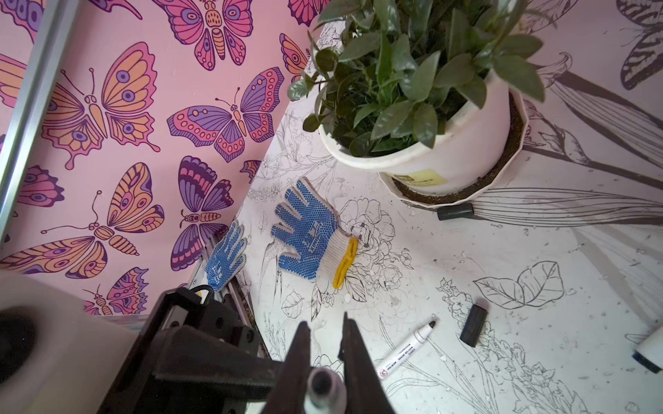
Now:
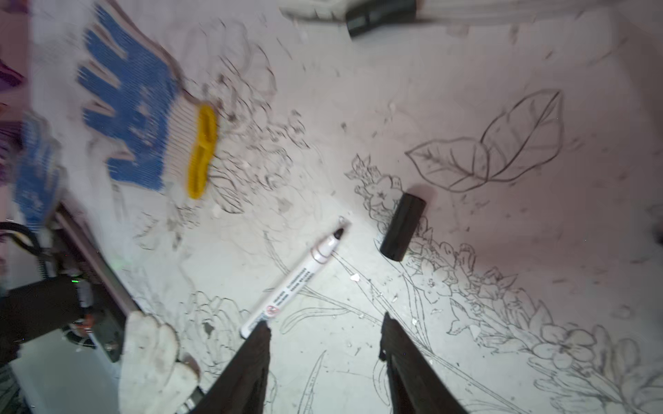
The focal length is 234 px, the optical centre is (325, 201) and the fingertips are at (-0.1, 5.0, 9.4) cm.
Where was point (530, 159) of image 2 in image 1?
[547, 296]
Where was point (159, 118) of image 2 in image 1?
[321, 238]
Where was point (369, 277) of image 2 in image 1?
[453, 358]
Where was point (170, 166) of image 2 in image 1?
[323, 266]
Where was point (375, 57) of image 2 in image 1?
[453, 230]
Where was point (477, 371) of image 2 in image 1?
out of view
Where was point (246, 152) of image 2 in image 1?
[373, 265]
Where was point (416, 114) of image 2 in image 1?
[478, 261]
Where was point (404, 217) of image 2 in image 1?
[474, 319]
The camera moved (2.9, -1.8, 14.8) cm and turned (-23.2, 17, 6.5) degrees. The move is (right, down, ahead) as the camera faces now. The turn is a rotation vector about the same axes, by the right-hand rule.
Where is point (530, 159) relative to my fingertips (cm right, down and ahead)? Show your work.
Same point in image 1: (547, 296)
Lens distortion: small
Corrected for the turn = (547, 296) rotated by (23.2, -17, -6.5) degrees = (437, 172)
Shift in x = 437 - 530 = -93 px
Pixels from centre = 437 - 325 = 112 px
Depth = (focal length * move right - pixels from centre * move ahead) / shift = (234 * 2.9 - 112 * 14.8) / (-93) = (678.6 - 1657.6) / (-93) = -979 / (-93) = 10.5 cm
Right of the camera = (x - centre x) * depth / focal length = (530 - 325) * 10.5 / 234 = 9.2 cm
Down from the camera = (y - centre y) * depth / focal length = (159 - 201) * 10.5 / 234 = -1.9 cm
From the fingertips = (right, down, depth) - fingertips = (9.2, -1.9, 10.5) - (-0.1, 5.0, 9.4) = (9.3, -6.9, 1.1) cm
Between the fingers? no
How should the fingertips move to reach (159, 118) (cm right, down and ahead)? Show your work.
Same point in image 1: (321, 238)
Lens distortion: small
Corrected for the turn = (321, 238) rotated by (23.2, -17, -6.5) degrees = (246, 145)
Shift in x = 246 - 159 = 87 px
Pixels from centre = 246 - 325 = -79 px
Depth = (focal length * move right - pixels from centre * move ahead) / shift = (234 * 2.9 - (-79) * 14.8) / 87 = (678.6 - (-1169.2)) / 87 = 1847.8 / 87 = 21.2 cm
Right of the camera ~ -15.1 cm
Down from the camera ~ -7.1 cm
From the fingertips = (right, down, depth) - fingertips = (-15.1, -7.1, 21.2) - (-0.1, 5.0, 9.4) = (-15.0, -12.1, 11.8) cm
Between the fingers? no
